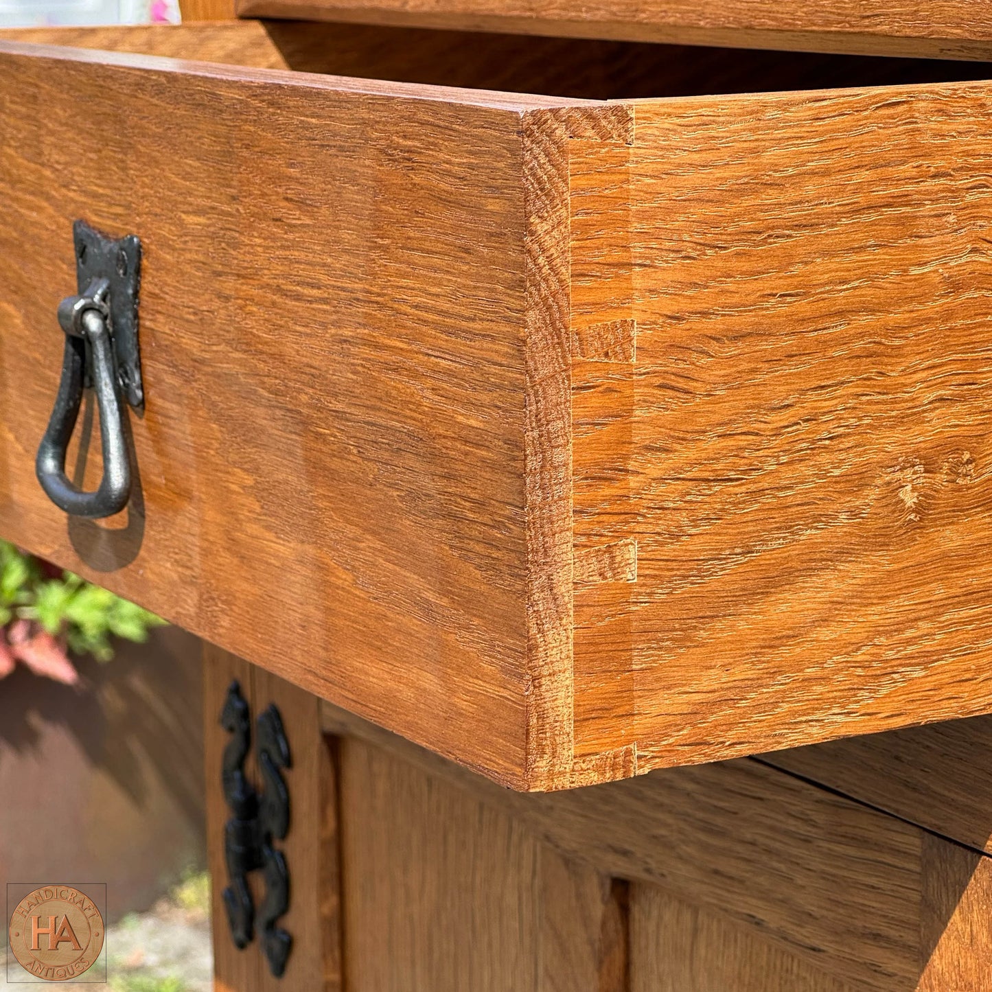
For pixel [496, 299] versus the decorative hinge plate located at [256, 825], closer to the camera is pixel [496, 299].
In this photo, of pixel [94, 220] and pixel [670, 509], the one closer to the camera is pixel [670, 509].
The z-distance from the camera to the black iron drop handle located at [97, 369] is 63.3 centimetres.
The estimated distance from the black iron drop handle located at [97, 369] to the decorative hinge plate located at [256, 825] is 32.4 centimetres.
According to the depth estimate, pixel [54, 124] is 64.7 centimetres from the camera.
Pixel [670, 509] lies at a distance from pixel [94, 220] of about 20.3 centimetres.
